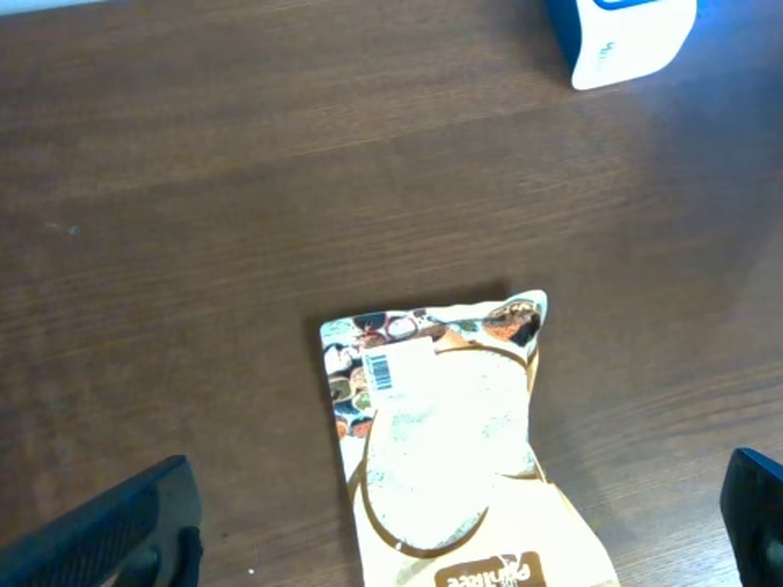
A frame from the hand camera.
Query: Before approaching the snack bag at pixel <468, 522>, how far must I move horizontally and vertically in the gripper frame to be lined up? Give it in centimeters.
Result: right: 0.3, then down: 21.0
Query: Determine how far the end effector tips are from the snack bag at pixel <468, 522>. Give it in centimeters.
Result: 27.1
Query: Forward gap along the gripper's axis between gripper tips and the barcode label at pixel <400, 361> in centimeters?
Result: 23.1
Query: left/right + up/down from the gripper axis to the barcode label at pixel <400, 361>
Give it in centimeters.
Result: left: 4.4, then down: 12.6
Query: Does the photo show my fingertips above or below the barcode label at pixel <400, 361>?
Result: below
